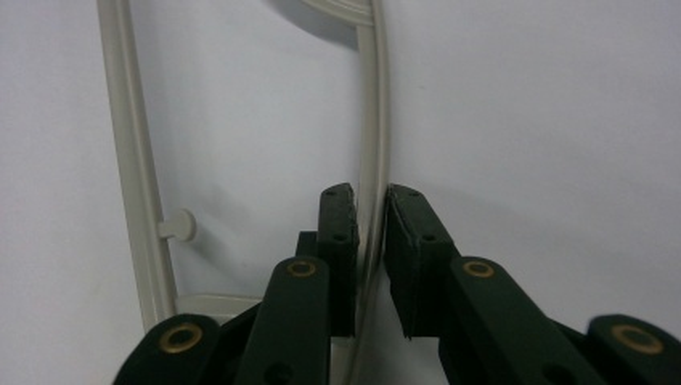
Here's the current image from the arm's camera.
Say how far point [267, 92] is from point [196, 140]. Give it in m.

~0.032 m

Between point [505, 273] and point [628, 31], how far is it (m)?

About 0.107 m.

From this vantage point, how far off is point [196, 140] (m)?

Its depth is about 0.128 m.

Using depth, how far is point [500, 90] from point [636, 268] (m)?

0.067 m or so.

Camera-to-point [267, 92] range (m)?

Roughly 0.129 m from the viewpoint.

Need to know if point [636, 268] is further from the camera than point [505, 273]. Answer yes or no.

Yes.

